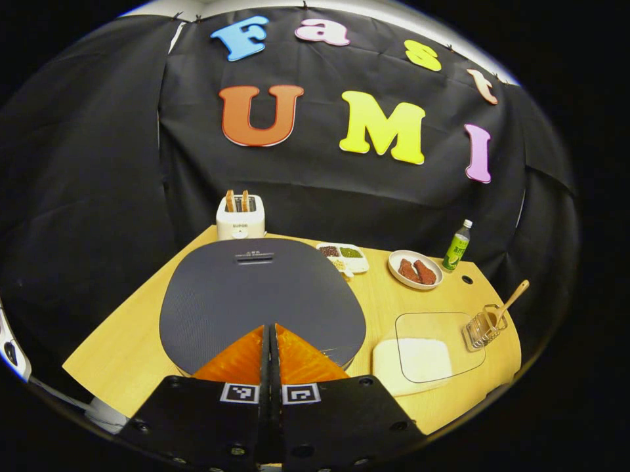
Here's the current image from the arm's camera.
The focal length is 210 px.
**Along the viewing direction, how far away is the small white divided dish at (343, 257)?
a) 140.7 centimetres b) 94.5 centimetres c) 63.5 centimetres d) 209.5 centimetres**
c

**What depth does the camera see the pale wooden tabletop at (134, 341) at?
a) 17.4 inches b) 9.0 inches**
b

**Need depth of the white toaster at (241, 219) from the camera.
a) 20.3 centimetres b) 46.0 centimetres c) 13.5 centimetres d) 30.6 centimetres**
b

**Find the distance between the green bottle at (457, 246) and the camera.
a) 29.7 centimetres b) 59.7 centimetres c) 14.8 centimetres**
b

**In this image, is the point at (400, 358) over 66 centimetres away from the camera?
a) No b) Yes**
a

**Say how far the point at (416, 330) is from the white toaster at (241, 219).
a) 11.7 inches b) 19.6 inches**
b

